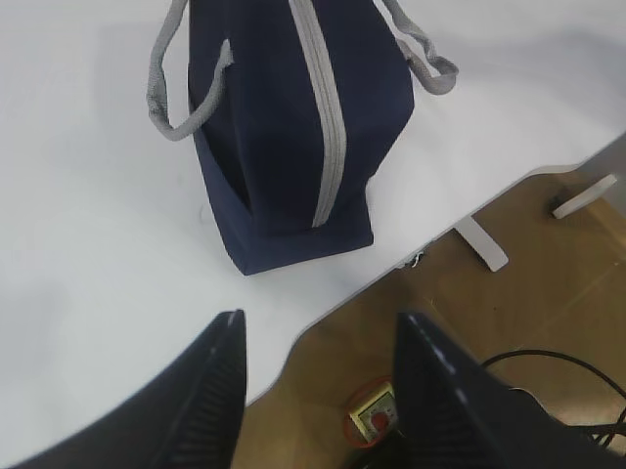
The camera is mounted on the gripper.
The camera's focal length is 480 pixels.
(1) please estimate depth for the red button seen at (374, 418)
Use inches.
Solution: 43 inches
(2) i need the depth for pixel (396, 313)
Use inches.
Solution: 48 inches
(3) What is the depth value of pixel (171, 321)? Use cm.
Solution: 44 centimetres
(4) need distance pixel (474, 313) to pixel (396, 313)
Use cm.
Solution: 20 centimetres
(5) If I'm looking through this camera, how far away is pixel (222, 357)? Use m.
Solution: 0.09 metres
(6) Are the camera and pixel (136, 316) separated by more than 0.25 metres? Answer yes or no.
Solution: yes
